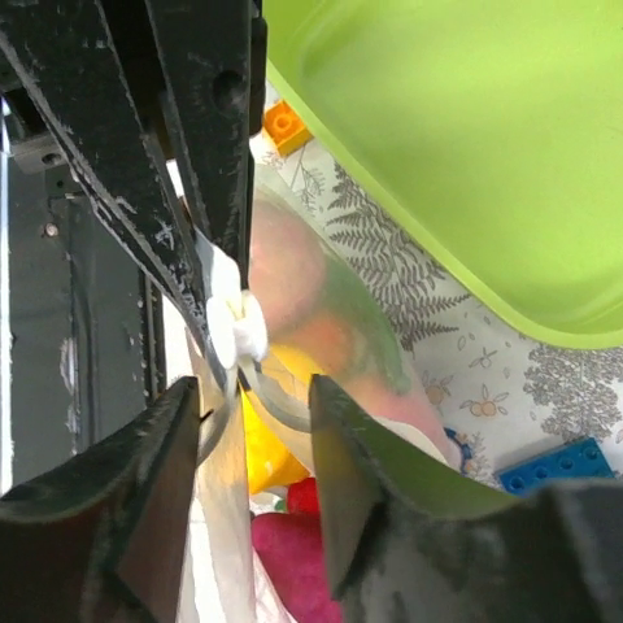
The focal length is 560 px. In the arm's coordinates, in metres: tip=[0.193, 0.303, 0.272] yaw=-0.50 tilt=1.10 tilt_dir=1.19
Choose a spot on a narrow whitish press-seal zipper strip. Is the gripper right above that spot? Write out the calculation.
Narrow whitish press-seal zipper strip: at (234, 318)
Going straight down, the gripper lands at: (255, 387)
Error right in the image: about -0.002 m
Error up in the image: about 0.016 m
Image right, in the arm's axes = (cos(yaw), sin(yaw)) = (cos(-0.50), sin(-0.50)) = (0.878, -0.479)
Image up, in the arm's axes = (-sin(yaw), cos(yaw)) = (0.479, 0.878)
Move = error right * image right + error up * image up = -0.002 * (0.878, -0.479) + 0.016 * (0.479, 0.878) = (0.006, 0.015) m
New position = tip + move = (0.193, 0.303) + (0.006, 0.015) = (0.199, 0.318) m
Distance to move = sqrt(0.006^2 + 0.015^2) = 0.016 m
Lined up (within 0.02 m)? 0.016 < 0.02, so yes
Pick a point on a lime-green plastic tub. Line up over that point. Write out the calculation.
Lime-green plastic tub: at (532, 169)
Going straight down, the gripper lands at: (255, 387)
Error right in the image: about 0.144 m
Error up in the image: about 0.174 m
Image right, in the arm's axes = (cos(yaw), sin(yaw)) = (cos(-0.50), sin(-0.50)) = (0.878, -0.479)
Image up, in the arm's axes = (-sin(yaw), cos(yaw)) = (0.479, 0.878)
Move = error right * image right + error up * image up = 0.144 * (0.878, -0.479) + 0.174 * (0.479, 0.878) = (0.210, 0.084) m
New position = tip + move = (0.193, 0.303) + (0.210, 0.084) = (0.403, 0.387) m
Distance to move = sqrt(0.210^2 + 0.084^2) = 0.226 m
Lined up before the move (within 0.02 m)? 0.226 >= 0.02, so no
